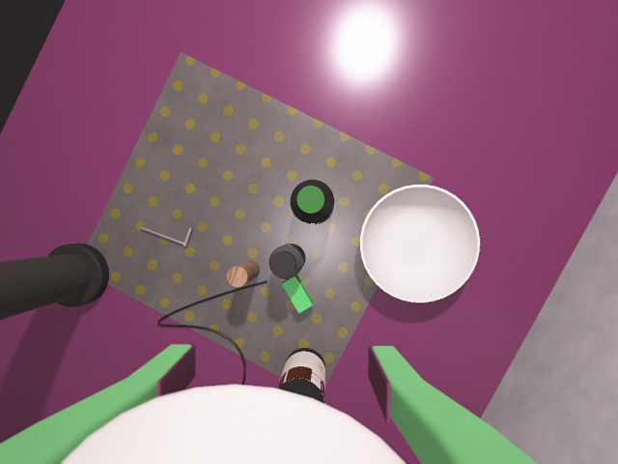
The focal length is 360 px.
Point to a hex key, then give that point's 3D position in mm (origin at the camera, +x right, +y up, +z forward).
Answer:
[168, 237], at (-201, -8, 513)

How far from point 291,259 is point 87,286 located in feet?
1.00

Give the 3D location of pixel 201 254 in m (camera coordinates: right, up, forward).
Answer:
(-0.155, -0.033, 0.516)

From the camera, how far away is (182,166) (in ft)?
1.69

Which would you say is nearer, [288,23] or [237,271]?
[237,271]

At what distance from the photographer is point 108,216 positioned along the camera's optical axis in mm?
523

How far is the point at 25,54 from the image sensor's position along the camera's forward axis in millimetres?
1261

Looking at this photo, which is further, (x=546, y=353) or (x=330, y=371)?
(x=546, y=353)

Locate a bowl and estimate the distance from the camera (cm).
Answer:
(419, 243), 49.4 cm

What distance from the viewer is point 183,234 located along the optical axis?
51.7cm

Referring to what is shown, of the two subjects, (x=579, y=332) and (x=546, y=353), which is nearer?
(x=579, y=332)

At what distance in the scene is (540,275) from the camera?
490mm

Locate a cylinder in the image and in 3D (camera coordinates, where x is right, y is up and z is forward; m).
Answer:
[242,274], at (-0.080, -0.051, 0.433)

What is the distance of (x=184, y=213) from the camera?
51.7cm

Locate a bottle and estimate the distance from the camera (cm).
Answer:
[287,261], 42.3 cm

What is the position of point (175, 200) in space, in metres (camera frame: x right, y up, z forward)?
(-0.193, 0.045, 0.517)

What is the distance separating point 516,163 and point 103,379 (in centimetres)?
66.2

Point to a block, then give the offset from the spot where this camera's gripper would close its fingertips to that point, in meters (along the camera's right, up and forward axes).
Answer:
(297, 294), offset (-0.004, -0.033, 0.343)

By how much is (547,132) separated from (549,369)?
0.44m

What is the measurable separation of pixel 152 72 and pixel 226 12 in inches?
5.37

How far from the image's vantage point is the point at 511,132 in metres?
0.49

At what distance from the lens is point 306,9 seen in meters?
0.50
